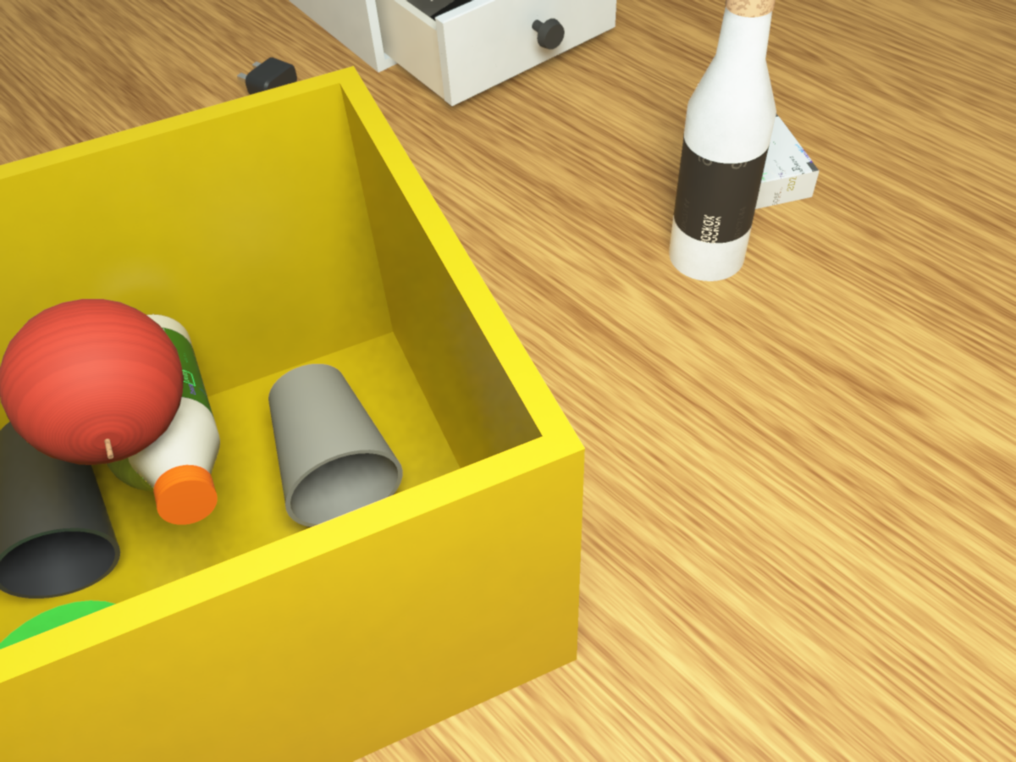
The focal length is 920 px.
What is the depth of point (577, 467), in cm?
37.4
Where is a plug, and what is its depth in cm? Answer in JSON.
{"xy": [268, 75], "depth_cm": 88.2}
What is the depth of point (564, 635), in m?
0.502
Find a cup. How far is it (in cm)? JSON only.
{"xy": [46, 509], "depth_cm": 53.6}
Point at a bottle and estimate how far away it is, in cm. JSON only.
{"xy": [725, 148], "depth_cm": 62.4}
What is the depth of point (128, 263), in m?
0.559
